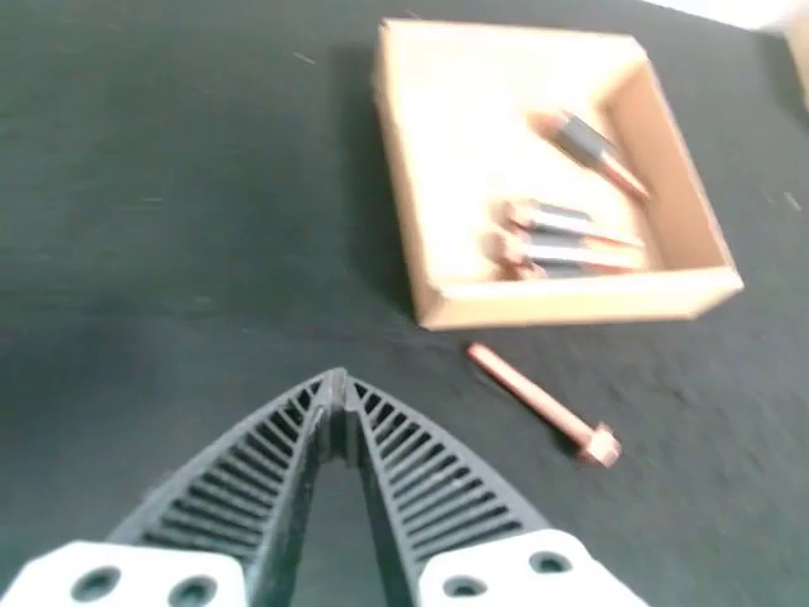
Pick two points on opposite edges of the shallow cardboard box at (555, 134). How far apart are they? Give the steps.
True size: about 15.4 cm
Edge pixels: (551, 29), (564, 323)
Size in the image = sqrt((564 - 551)^2 + (323 - 29)^2) = 294 px
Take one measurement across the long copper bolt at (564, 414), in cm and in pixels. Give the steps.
True size: about 7.3 cm
Edge pixels: (487, 346), (616, 460)
Size in the image = sqrt((616 - 487)^2 + (460 - 346)^2) = 172 px
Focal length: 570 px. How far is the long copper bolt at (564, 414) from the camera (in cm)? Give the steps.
Depth = focal length * true size / size in the image = 570 * 7.3 / 172 = 24.2 cm
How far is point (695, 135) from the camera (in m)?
0.346
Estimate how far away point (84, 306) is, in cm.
23.8
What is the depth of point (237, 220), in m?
0.267
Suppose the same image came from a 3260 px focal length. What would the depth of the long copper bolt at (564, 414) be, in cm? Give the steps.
Depth = focal length * true size / size in the image = 3260 * 7.3 / 172 = 138.4 cm
